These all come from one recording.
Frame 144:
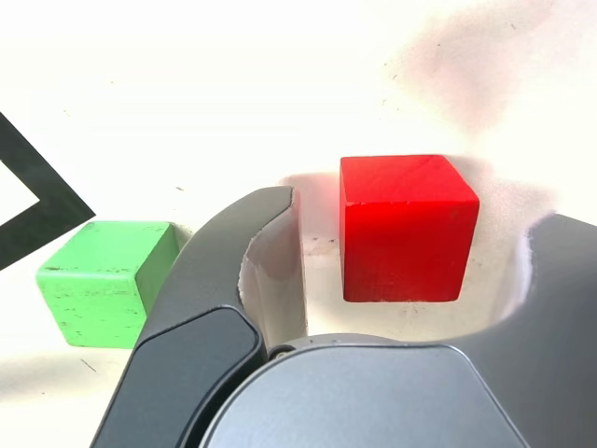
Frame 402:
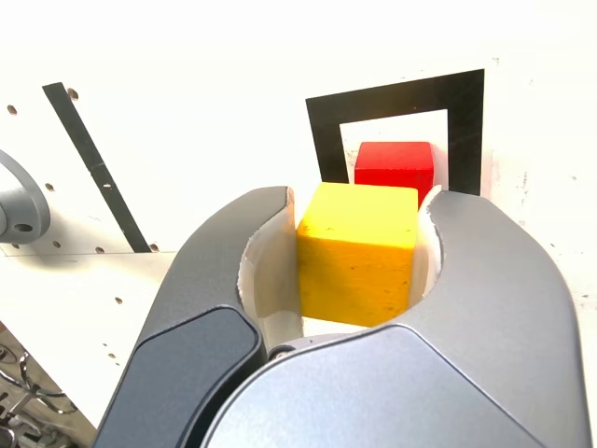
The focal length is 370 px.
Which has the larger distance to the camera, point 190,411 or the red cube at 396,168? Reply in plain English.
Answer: Looks like the red cube at 396,168.
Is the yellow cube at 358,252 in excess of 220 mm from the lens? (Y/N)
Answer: N
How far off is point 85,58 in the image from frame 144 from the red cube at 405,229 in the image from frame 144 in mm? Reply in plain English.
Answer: Around 129 mm.
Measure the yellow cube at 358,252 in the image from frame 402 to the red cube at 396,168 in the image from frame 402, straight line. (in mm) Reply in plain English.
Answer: Looks like 91 mm.
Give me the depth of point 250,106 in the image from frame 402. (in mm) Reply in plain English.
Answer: Maybe 230 mm.
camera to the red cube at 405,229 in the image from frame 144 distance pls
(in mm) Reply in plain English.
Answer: The camera is 113 mm from the red cube at 405,229 in the image from frame 144.
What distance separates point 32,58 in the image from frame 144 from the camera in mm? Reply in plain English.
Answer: I'd say 133 mm.
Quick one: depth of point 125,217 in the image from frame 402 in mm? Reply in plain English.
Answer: About 314 mm from the camera.
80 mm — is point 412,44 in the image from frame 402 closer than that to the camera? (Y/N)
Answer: N
